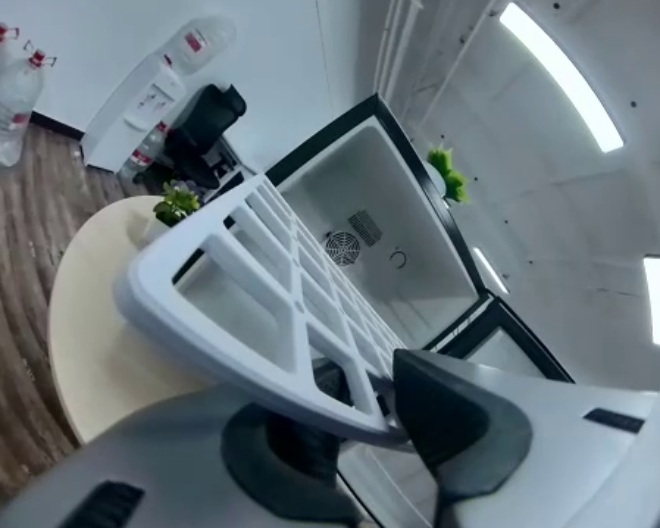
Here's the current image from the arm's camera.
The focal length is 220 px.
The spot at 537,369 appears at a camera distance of 26.7 centimetres.
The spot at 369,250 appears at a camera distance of 53.9 centimetres.
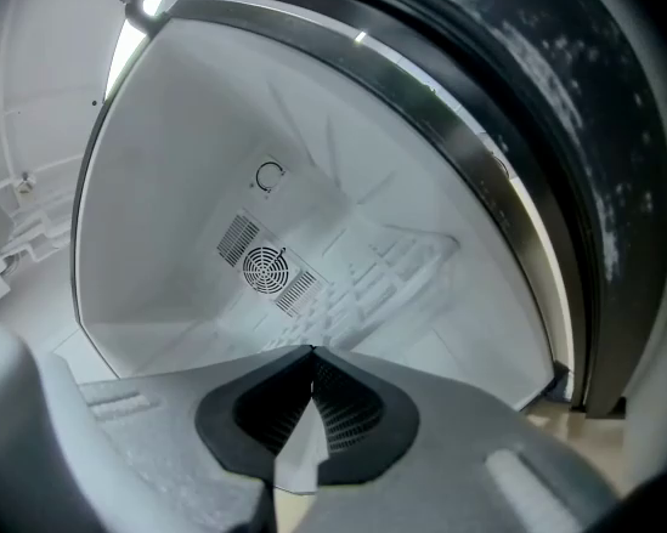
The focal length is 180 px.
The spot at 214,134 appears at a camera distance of 16.0 centimetres.
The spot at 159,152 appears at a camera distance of 11.6 centimetres.
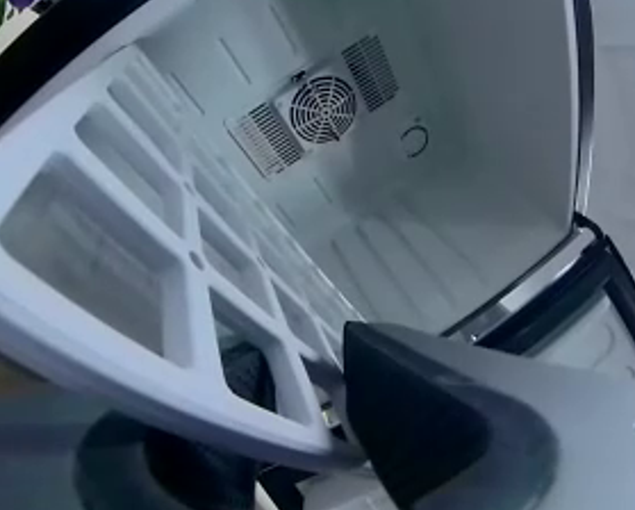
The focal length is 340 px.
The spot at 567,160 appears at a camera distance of 26.3 centimetres.
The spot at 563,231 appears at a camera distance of 34.2 centimetres.
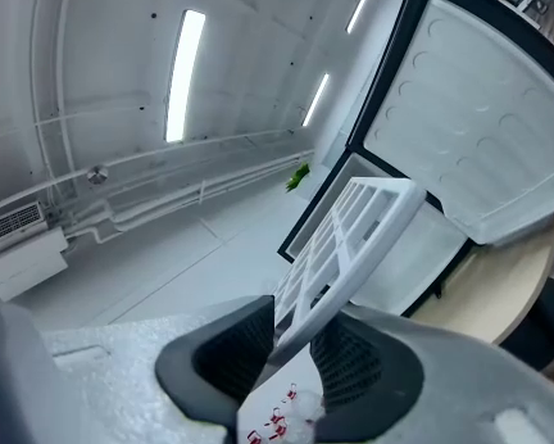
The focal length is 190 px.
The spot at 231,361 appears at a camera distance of 7.7 centimetres.
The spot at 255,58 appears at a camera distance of 217.9 centimetres.
